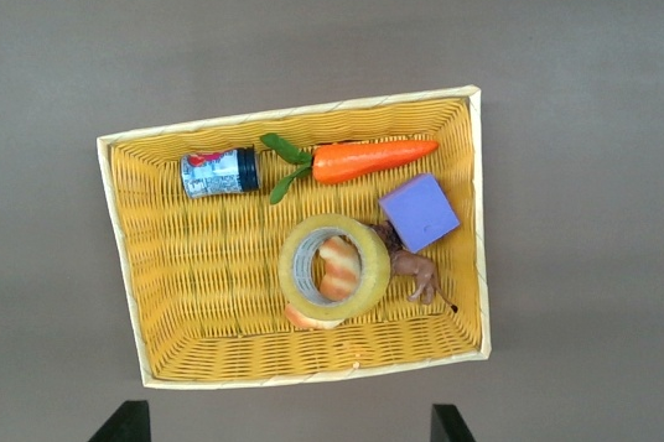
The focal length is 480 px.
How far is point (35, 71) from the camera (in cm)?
53.1
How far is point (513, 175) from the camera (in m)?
0.549
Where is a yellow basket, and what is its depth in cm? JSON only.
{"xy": [125, 251], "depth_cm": 50.9}
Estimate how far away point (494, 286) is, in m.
0.570
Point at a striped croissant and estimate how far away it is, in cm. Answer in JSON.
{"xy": [341, 269], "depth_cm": 53.5}
